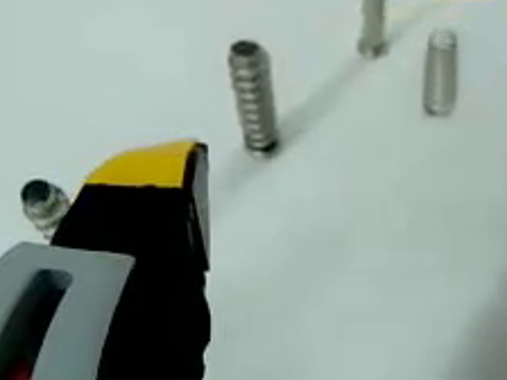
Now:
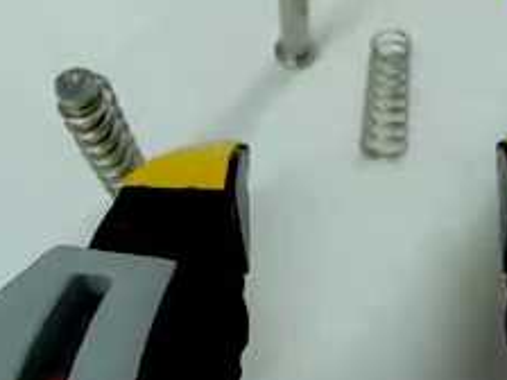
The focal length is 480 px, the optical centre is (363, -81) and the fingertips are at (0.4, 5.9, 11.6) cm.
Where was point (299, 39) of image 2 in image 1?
[376, 37]
